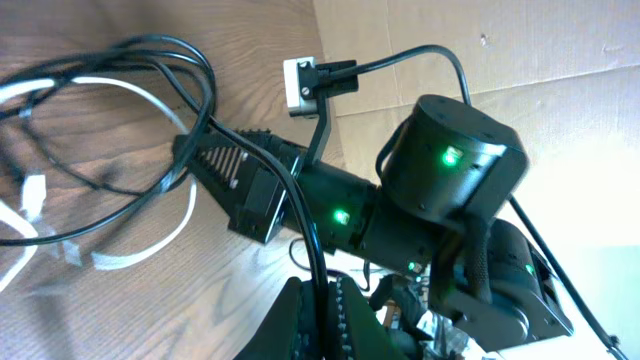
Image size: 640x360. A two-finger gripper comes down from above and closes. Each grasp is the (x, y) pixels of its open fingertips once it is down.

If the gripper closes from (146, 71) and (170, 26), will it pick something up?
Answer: No

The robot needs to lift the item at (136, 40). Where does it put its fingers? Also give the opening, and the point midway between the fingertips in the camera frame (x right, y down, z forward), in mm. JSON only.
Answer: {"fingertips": [[169, 70], [173, 33]], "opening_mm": 47, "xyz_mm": [-174, -148, 371]}

